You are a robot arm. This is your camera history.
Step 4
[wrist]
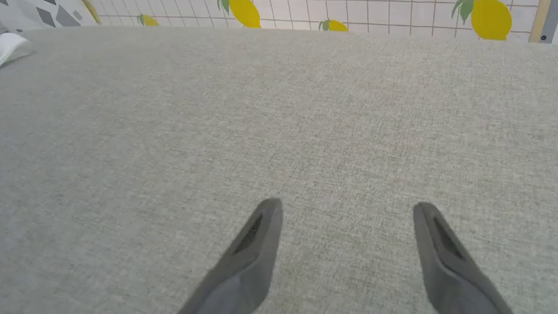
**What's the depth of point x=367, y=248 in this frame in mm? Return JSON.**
{"result_mm": 114}

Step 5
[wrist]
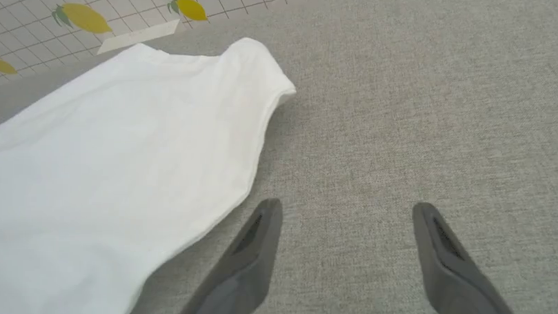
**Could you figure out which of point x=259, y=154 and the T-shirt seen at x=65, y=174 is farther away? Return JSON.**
{"result": "T-shirt seen at x=65, y=174"}

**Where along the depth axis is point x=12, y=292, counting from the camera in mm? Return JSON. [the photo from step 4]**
{"result_mm": 136}

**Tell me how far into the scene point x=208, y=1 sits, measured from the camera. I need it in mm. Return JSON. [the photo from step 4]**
{"result_mm": 957}

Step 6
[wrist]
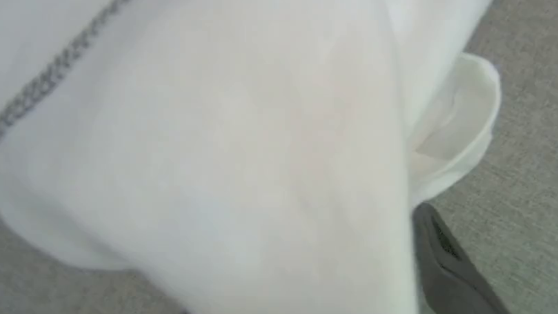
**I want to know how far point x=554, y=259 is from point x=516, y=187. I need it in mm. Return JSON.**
{"result_mm": 23}

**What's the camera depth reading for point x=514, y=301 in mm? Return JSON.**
{"result_mm": 83}

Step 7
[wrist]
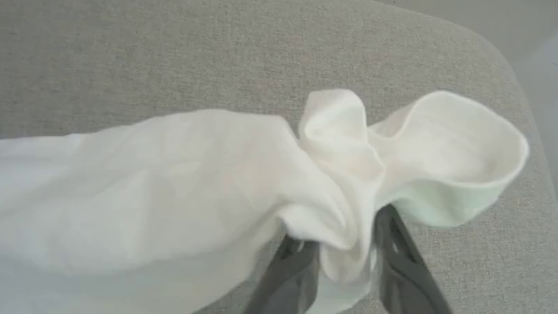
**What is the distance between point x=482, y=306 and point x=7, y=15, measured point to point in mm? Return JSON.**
{"result_mm": 349}

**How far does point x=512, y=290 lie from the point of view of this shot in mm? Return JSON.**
{"result_mm": 223}

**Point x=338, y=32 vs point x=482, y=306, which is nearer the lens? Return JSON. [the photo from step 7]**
{"result": "point x=482, y=306"}

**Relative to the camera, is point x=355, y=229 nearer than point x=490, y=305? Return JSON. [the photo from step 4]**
{"result": false}

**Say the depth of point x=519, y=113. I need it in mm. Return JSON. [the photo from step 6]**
{"result_mm": 89}

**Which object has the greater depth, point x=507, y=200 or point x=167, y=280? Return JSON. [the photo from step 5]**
{"result": "point x=167, y=280"}

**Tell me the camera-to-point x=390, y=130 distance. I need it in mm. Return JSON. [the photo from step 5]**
{"result_mm": 175}

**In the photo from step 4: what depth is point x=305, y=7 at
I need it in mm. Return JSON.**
{"result_mm": 833}

